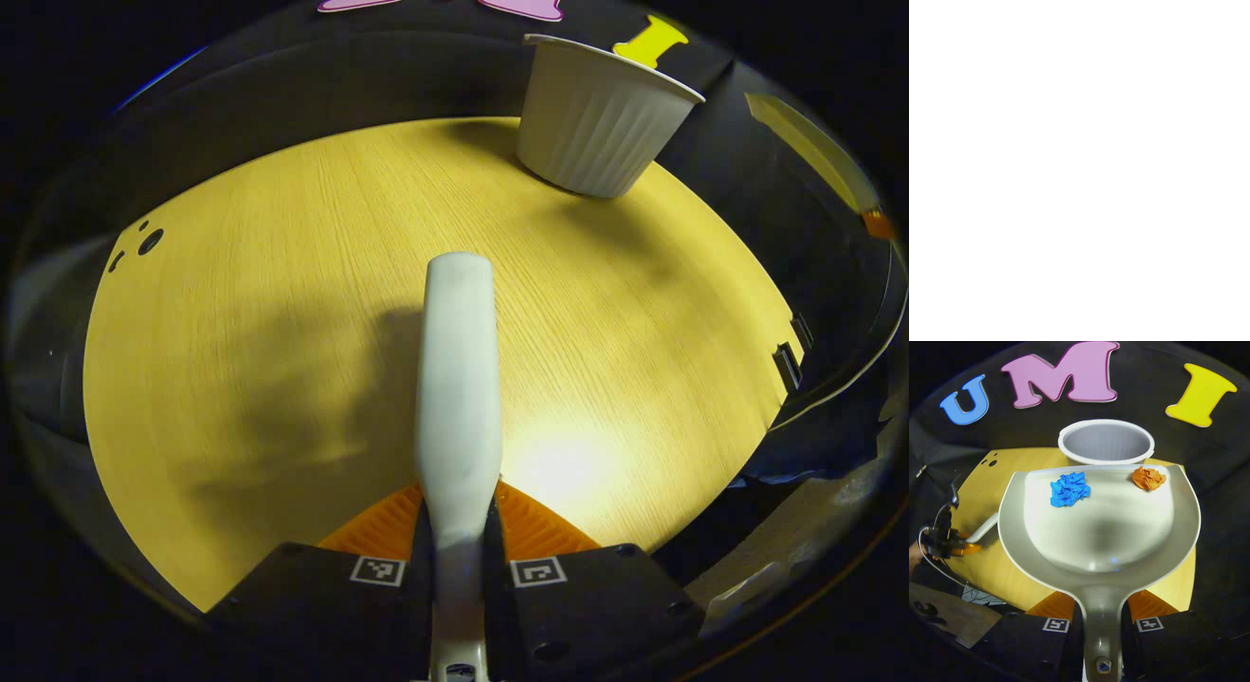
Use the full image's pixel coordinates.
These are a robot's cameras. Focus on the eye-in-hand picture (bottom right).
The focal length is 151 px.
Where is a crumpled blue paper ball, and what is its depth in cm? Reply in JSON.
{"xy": [1069, 489], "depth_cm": 17.0}
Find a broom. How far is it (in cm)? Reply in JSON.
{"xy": [982, 530], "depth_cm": 34.1}
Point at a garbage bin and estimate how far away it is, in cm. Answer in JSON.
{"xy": [1106, 440], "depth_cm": 42.2}
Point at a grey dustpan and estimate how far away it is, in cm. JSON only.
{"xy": [1099, 540], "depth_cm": 16.0}
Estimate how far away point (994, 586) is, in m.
0.353
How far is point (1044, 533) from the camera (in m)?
0.161
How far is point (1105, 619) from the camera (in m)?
0.080
